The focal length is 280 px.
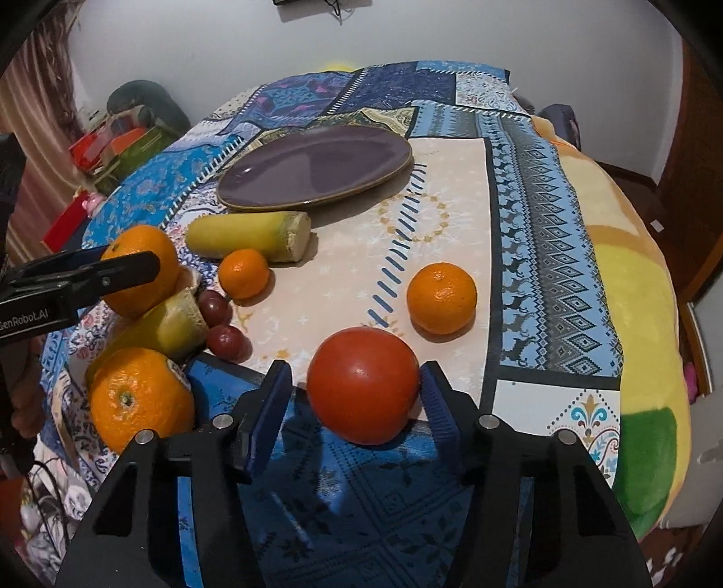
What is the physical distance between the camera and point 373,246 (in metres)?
0.187

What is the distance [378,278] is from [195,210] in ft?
0.733

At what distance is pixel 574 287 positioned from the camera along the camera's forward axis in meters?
0.139

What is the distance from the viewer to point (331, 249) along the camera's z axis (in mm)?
190

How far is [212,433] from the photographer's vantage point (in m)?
0.067

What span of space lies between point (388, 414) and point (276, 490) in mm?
66

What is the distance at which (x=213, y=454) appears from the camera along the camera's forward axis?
0.059 m

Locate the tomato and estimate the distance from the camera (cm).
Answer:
[363, 385], 9.6 cm

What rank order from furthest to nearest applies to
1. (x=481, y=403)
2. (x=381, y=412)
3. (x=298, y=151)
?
1. (x=298, y=151)
2. (x=481, y=403)
3. (x=381, y=412)

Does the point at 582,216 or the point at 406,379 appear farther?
the point at 582,216

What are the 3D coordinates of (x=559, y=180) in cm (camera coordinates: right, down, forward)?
(19.6, -11.3, 19.3)

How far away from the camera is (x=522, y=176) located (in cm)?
20.6

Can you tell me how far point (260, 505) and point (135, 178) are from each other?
1.691 ft

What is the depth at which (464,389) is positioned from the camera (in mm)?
124

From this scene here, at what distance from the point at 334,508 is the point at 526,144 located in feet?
1.147

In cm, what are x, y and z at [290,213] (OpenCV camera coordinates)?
(-4.1, -5.7, 17.6)

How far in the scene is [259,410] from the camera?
3.15 inches

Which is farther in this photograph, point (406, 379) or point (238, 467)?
point (406, 379)
